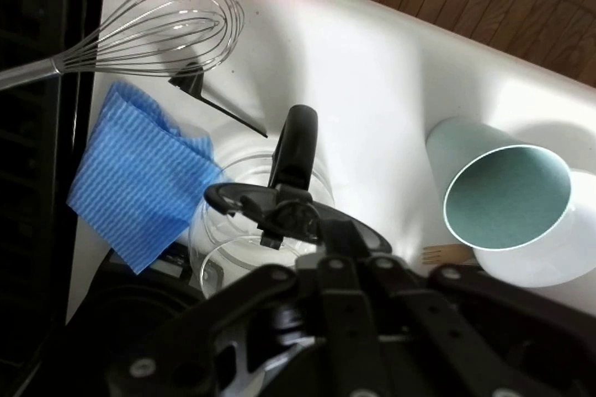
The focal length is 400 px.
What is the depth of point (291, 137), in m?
0.314
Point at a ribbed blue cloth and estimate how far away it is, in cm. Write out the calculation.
Pixel: (145, 171)
Endpoints: (88, 141), (191, 220)
Span in the image = √((191 - 88)² + (220 - 141)²) = 130 px
Real span ≈ 14.6 cm
Depth = focal length · real span / span in the image = 400 · 14.6 / 130 = 44.9 cm
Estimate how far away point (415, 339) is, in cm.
9.3
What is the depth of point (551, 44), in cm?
119.2
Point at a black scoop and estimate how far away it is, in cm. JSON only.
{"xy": [190, 80], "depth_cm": 40.3}
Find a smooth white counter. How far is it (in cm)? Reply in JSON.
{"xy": [361, 82], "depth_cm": 39.7}
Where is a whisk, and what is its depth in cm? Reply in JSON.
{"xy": [58, 65], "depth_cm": 37.5}
